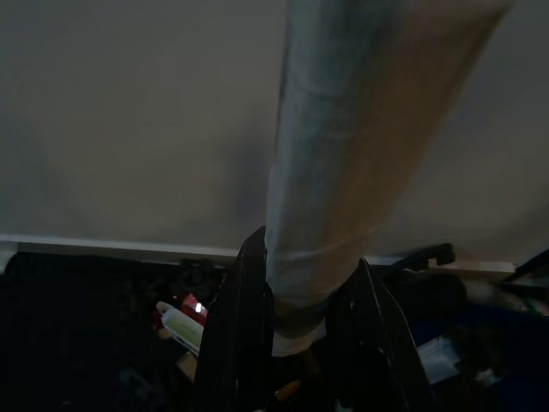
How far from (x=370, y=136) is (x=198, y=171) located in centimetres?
36.3

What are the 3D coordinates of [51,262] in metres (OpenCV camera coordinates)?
(-0.419, 0.104, 0.644)

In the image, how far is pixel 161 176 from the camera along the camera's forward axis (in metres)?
0.421

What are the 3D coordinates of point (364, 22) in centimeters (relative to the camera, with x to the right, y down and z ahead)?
(1.2, -2.5, 4.7)

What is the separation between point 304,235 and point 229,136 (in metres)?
0.303

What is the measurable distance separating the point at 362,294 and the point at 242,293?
2.4 centimetres

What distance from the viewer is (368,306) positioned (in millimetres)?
67

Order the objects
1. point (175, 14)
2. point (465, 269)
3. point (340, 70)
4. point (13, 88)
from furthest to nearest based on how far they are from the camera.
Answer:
point (465, 269), point (13, 88), point (175, 14), point (340, 70)

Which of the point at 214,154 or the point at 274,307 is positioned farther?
the point at 214,154

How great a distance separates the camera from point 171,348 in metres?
0.585

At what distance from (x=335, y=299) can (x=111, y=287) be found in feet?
2.059

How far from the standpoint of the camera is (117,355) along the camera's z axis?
0.575 meters

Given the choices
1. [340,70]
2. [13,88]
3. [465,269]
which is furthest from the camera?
[465,269]

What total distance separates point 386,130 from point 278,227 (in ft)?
0.083

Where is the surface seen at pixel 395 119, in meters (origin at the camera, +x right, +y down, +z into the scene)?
(0.020, -0.015, 0.058)

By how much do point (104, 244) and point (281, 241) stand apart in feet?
2.041

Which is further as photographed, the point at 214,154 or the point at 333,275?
the point at 214,154

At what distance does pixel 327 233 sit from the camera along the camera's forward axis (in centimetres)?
6.0

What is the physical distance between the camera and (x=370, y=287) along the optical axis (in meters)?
0.070

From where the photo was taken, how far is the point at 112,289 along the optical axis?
0.607 m

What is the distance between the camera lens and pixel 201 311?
0.586 meters

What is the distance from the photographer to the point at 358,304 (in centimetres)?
6.7
